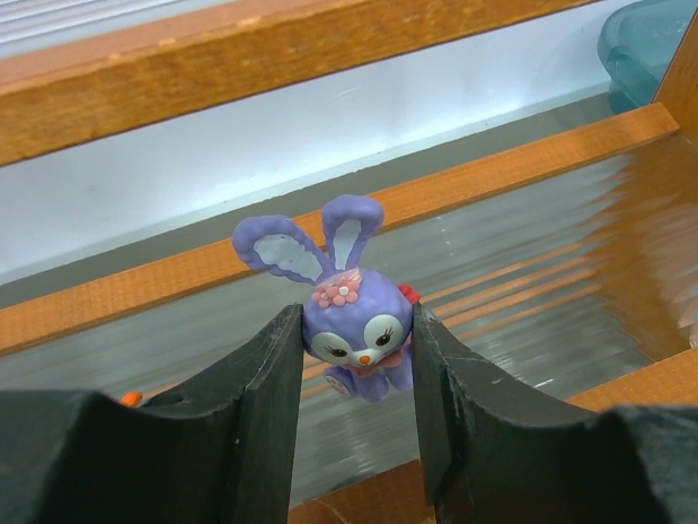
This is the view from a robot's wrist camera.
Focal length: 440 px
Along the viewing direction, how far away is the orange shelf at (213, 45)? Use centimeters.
5.2
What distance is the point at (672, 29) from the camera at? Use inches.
18.6
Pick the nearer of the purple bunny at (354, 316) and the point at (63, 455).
point at (63, 455)
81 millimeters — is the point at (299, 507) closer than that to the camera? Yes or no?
no
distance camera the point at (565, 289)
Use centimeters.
34.8
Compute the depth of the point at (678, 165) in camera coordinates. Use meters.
0.226
